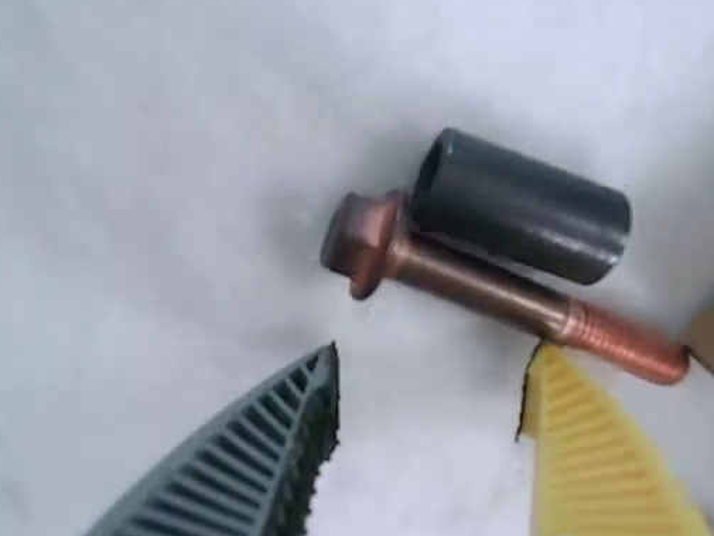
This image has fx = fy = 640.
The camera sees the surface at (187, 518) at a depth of 0.086 m.
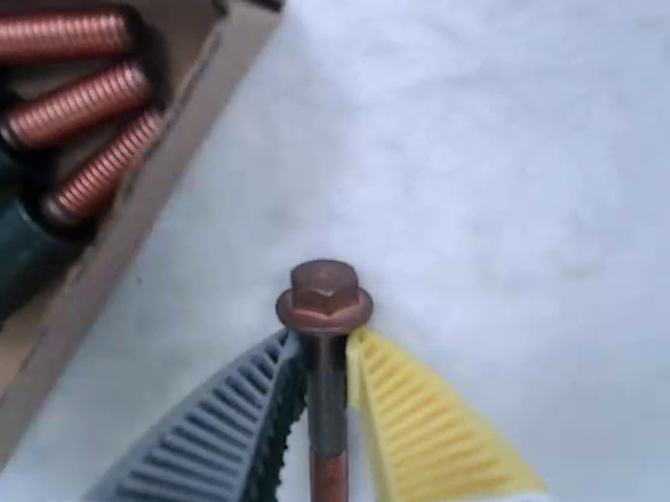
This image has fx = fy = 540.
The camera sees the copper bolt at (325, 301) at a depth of 0.117 m.
